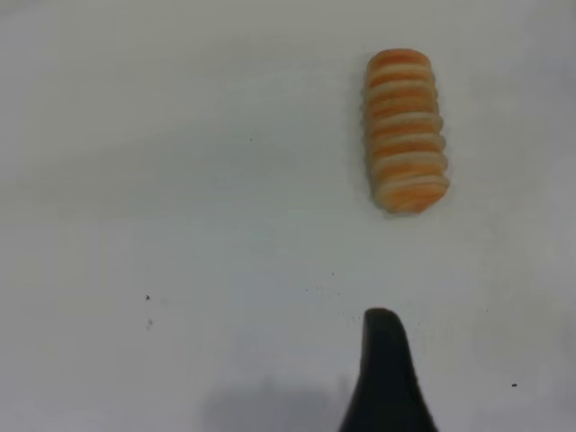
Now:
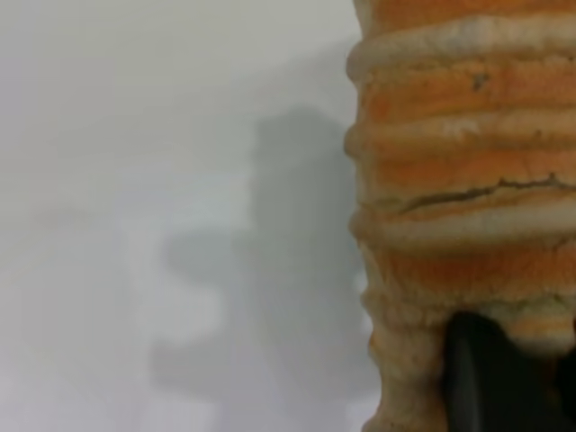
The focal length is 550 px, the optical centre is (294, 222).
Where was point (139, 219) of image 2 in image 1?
[330, 73]
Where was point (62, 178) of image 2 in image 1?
[289, 44]
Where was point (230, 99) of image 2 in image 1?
[398, 14]
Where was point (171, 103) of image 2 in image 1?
[360, 12]
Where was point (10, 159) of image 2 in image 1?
[261, 30]
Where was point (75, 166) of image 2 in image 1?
[297, 38]
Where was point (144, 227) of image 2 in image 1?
[333, 78]
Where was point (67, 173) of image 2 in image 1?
[293, 42]
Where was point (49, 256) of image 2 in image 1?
[274, 84]
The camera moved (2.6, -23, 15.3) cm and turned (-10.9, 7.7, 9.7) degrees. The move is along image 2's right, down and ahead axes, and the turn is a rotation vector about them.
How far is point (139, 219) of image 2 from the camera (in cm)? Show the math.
Same point in image 1: (330, 73)
Lens distortion: small
With the camera's turn undone = (330, 73) rotated by (10.9, -7.7, -9.7) degrees = (219, -45)
Disparity in y = -45 - 219 = -264 px
Pixels from centre = -45 - 222 = -267 px
Depth = (focal length * move down - pixels from centre * move ahead) / disparity = (550 * (-23) - (-267) * 15.3) / (-264) = (-12650 - (-4085.1)) / (-264) = -8564.9 / (-264) = 32.4 cm
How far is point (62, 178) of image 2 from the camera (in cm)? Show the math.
Same point in image 1: (289, 44)
Lens distortion: small
With the camera's turn undone = (289, 44) rotated by (10.9, -7.7, -9.7) degrees = (168, -74)
Disparity in y = -74 - 178 = -252 px
Pixels from centre = -74 - 222 = -296 px
Depth = (focal length * move down - pixels from centre * move ahead) / disparity = (550 * (-23) - (-296) * 15.3) / (-252) = (-12650 - (-4528.8)) / (-252) = -8121.2 / (-252) = 32.2 cm
